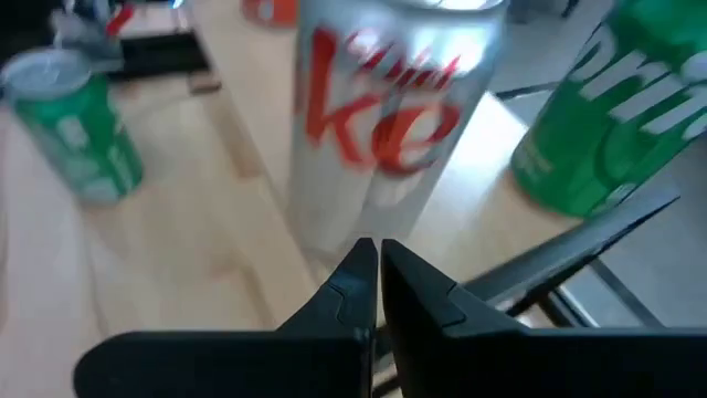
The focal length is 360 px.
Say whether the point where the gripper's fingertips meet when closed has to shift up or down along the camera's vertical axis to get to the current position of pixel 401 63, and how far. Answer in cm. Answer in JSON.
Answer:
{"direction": "up", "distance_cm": 5.2}

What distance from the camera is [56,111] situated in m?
0.25

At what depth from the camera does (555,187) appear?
0.647 feet

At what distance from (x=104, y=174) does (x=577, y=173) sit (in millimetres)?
350

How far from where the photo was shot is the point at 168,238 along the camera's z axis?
32.4 cm

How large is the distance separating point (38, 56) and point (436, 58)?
317mm

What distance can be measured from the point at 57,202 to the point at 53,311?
0.11 m

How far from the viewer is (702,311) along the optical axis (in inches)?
54.40

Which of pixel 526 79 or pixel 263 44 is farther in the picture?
pixel 526 79

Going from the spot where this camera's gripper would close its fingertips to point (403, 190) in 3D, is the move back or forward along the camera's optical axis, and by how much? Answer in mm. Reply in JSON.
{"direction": "forward", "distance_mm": 19}

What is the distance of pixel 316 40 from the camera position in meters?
0.10

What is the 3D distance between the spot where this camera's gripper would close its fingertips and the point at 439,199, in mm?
109

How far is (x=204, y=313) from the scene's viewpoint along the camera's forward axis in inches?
11.38

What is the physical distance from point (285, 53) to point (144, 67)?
0.27 meters

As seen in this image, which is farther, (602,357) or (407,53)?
(407,53)

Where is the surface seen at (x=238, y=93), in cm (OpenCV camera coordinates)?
(-7.6, -6.9, 24.1)

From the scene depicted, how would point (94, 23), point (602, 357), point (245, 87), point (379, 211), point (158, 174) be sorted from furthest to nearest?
1. point (94, 23)
2. point (158, 174)
3. point (245, 87)
4. point (379, 211)
5. point (602, 357)

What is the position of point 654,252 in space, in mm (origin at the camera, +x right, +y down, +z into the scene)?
(1315, 248, 1535)

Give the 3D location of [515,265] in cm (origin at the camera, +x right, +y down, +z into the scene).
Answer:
(6.9, 2.9, 14.9)

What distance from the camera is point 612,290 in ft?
4.57

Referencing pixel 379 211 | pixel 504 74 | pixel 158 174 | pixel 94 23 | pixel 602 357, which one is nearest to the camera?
pixel 602 357

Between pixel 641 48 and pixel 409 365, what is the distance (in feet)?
0.52

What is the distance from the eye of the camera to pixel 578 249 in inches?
6.34

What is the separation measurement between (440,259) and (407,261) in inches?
4.06

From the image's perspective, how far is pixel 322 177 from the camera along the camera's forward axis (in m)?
0.13

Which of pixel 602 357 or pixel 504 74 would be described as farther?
pixel 504 74

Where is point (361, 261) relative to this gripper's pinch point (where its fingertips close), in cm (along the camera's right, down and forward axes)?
(-0.8, -0.3, -2.2)
